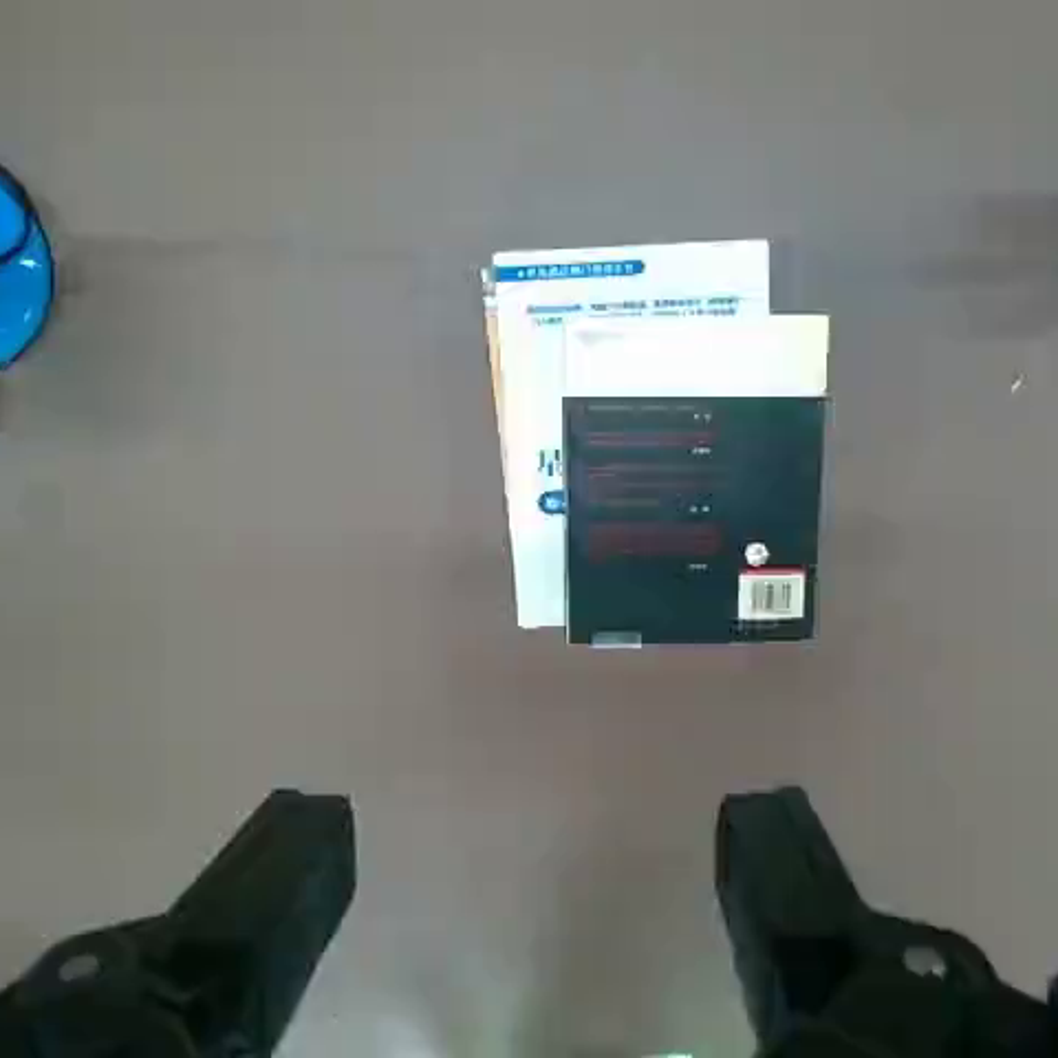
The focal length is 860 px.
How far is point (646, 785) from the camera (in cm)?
63.7
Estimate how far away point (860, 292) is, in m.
0.57
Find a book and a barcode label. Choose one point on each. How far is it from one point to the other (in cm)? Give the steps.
Book: pixel (693, 417), depth ≈ 52.6 cm
Barcode label: pixel (772, 596), depth ≈ 55.0 cm
Difference across the image ≈ 12.4 cm
Depth difference = 55.0 − 52.6 = 2.4 cm
Distance = √(difference across the image² + depth difference²) = √(12.4² + 2.4²) = 12.6 cm
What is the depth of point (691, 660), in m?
0.62
